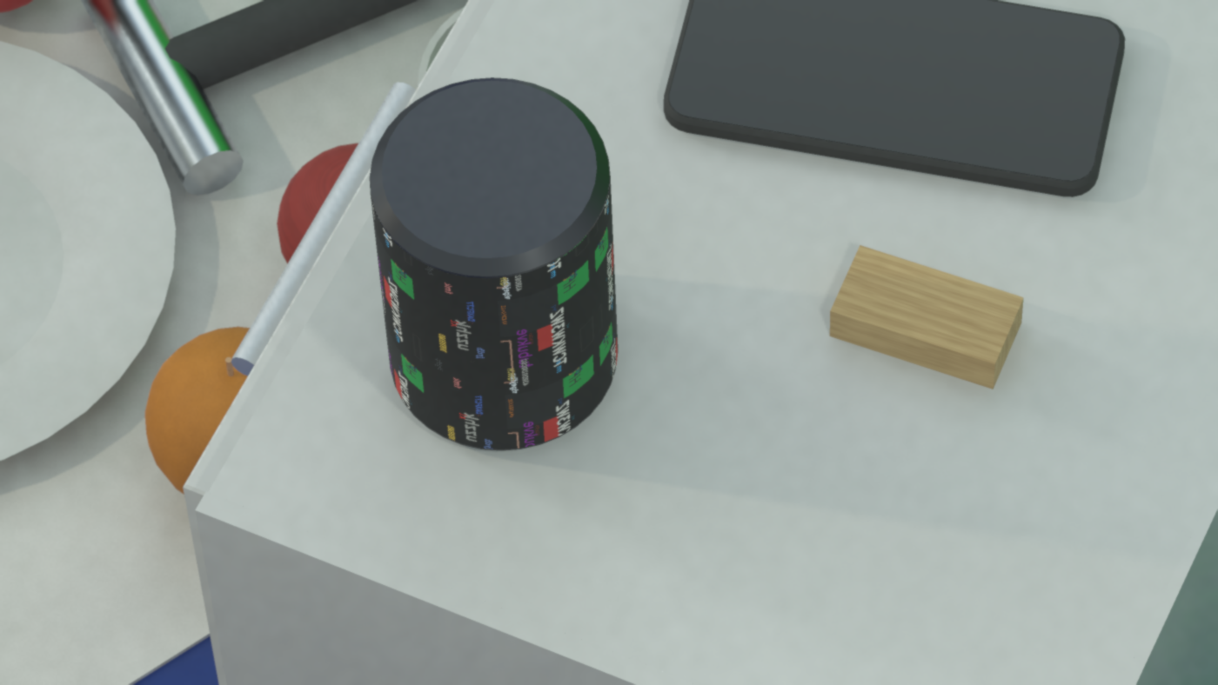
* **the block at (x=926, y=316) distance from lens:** 1.7 m
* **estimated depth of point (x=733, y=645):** 1.6 m
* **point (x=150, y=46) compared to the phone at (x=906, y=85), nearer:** the phone at (x=906, y=85)
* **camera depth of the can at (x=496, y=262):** 1.6 m
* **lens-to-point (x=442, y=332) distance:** 1.6 m
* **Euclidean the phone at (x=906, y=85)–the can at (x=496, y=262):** 0.2 m
